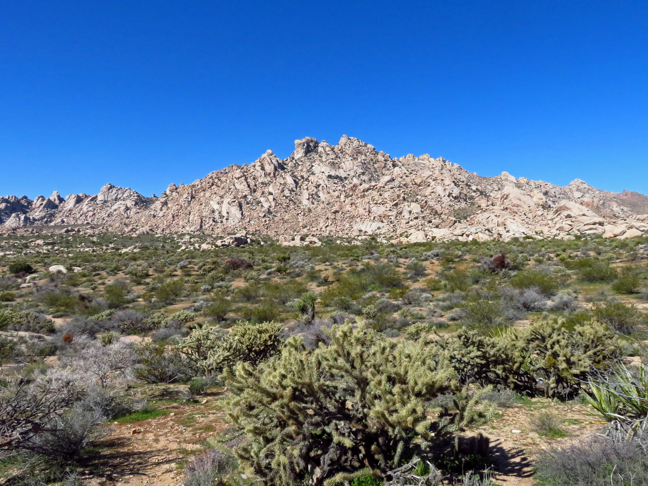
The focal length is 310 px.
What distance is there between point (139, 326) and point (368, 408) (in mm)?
11643

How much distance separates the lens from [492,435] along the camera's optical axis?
4368 millimetres

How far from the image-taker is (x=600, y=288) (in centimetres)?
1339

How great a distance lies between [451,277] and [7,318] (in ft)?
62.0

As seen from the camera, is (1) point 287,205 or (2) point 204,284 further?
(1) point 287,205

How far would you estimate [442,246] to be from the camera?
103 ft

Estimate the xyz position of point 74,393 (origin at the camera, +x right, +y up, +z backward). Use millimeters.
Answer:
(-3724, -2245, -4767)

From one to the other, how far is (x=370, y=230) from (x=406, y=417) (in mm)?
49208

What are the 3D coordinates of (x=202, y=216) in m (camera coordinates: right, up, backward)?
(-27.44, 6.00, -71.25)

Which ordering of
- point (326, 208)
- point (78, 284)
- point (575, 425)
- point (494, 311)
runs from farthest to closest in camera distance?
point (326, 208) > point (78, 284) > point (494, 311) > point (575, 425)

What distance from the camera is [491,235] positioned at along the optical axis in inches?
1465

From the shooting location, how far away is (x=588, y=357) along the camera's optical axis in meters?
5.30

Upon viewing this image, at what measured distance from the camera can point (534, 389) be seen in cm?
577

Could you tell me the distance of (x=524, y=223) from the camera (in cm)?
4180

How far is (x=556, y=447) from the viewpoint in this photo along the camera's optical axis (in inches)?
151

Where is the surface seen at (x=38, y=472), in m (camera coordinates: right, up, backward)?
(-3.31, -2.65, -3.71)

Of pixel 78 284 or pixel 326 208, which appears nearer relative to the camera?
pixel 78 284

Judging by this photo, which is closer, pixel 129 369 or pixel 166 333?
pixel 129 369

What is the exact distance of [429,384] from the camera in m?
2.98

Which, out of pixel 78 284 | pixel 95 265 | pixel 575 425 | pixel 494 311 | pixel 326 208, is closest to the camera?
pixel 575 425

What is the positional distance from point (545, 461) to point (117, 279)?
26375 millimetres

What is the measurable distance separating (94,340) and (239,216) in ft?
200

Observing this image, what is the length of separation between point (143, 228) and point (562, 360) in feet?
263
